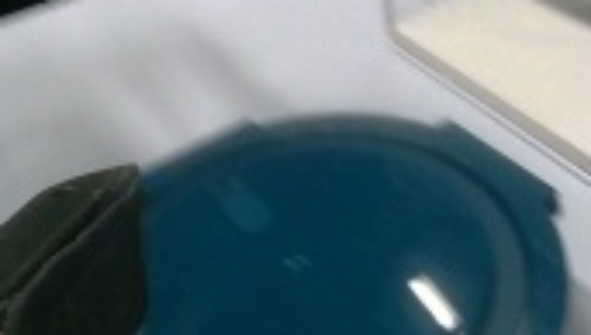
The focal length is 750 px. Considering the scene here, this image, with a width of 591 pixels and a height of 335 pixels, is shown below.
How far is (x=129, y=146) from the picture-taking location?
1.285 feet

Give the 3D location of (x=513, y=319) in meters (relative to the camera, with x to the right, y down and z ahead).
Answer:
(0.056, 0.039, 0.187)

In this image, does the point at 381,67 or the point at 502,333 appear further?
the point at 381,67

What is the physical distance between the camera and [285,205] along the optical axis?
23.1 cm

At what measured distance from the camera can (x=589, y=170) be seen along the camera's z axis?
31.0 cm

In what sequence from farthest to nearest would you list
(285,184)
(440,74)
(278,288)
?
(440,74) > (285,184) > (278,288)

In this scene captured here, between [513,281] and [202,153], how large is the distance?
0.115 metres

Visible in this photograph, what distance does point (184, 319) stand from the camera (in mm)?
205

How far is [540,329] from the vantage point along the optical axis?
0.184 metres

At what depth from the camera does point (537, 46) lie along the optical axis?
1.225 feet

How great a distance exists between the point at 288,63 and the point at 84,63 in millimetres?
130

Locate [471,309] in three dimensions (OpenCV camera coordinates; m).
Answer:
(0.046, 0.037, 0.191)

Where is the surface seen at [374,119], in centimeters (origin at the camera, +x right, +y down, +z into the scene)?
(2.8, -1.6, 25.6)

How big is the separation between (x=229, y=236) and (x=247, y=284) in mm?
21

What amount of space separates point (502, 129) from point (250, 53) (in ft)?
0.535

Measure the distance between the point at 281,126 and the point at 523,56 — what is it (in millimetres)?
166

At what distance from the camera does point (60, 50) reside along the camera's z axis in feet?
1.597

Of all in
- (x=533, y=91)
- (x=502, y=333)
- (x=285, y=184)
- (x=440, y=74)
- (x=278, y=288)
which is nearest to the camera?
(x=502, y=333)

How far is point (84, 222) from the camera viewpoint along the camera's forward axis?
8.1 centimetres

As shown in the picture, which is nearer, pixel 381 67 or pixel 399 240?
pixel 399 240

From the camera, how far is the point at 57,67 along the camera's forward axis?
471mm

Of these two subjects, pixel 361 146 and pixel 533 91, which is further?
pixel 533 91

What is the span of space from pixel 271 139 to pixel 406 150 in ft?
0.152
